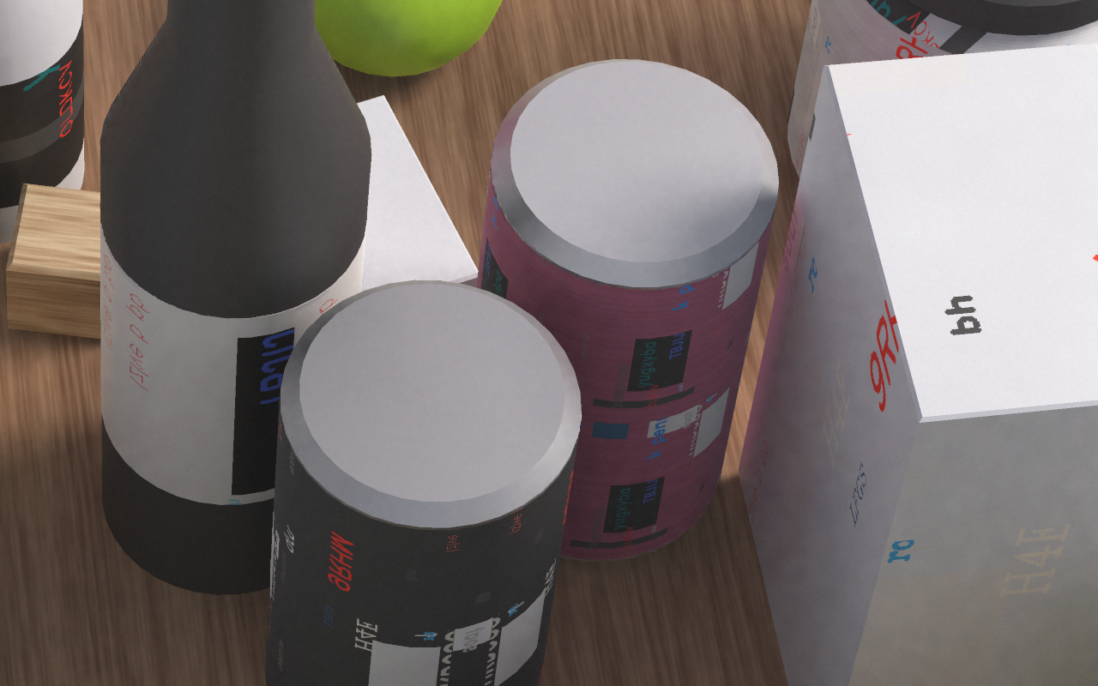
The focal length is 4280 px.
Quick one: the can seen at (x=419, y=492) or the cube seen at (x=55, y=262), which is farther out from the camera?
The cube
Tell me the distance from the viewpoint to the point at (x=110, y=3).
1.147 m
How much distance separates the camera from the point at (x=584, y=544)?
1.045 m
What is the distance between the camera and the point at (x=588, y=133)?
0.979 m
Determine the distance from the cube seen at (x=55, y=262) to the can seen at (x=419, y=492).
0.180 m
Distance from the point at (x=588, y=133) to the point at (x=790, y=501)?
0.106 m
